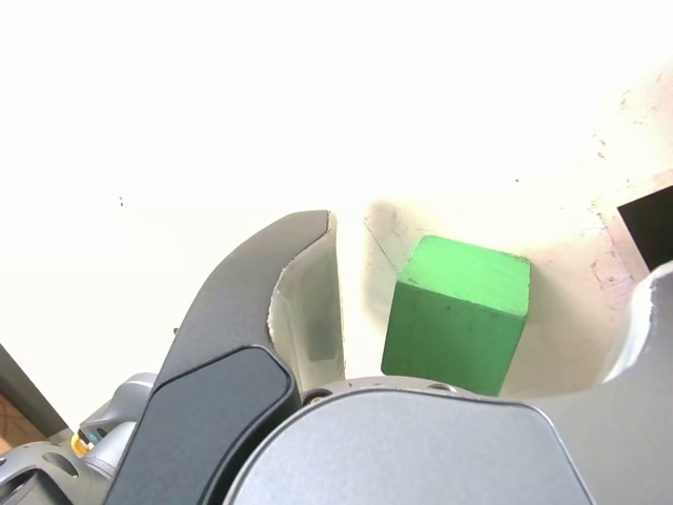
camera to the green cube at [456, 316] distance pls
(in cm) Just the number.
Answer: 12.4
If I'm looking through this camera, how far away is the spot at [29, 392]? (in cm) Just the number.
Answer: 109.3
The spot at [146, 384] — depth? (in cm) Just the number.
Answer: 27.7
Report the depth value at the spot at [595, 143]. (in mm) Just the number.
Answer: 126
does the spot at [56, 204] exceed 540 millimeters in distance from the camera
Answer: no
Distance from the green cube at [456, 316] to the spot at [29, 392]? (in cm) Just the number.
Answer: 133.9
